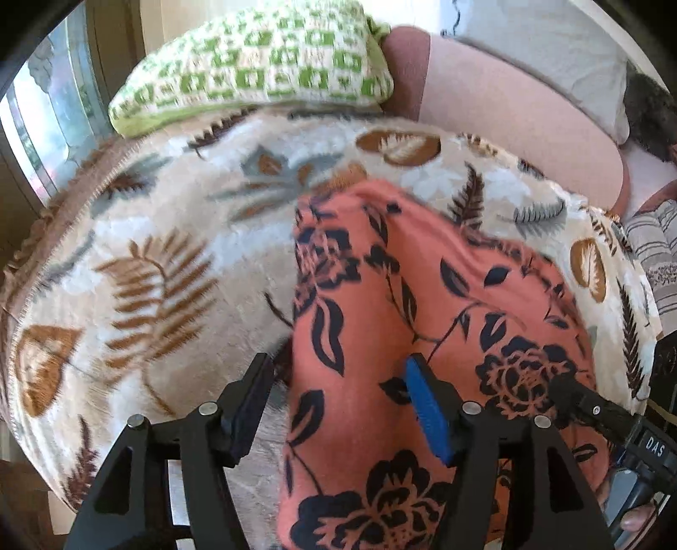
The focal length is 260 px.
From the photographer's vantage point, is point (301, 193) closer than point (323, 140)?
Yes

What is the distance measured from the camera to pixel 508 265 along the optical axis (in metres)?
0.169

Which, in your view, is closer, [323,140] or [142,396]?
[142,396]

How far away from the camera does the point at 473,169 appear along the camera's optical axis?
332 millimetres

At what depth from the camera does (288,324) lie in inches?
7.22

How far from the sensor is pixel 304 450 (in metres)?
0.095

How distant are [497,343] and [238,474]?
0.185 metres

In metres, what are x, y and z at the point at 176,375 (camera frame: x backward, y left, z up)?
(-0.139, 0.104, -0.055)

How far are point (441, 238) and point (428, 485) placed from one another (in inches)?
6.11

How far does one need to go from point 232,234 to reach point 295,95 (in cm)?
27.0

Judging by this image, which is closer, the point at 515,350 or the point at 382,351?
the point at 382,351

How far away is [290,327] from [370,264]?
0.250ft

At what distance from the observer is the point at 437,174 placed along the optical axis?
1.005 ft

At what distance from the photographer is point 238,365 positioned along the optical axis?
16.0 cm

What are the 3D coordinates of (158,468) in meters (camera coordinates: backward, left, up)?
(-0.052, 0.056, -0.055)

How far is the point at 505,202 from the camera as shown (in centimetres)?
30.0

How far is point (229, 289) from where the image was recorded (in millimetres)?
189
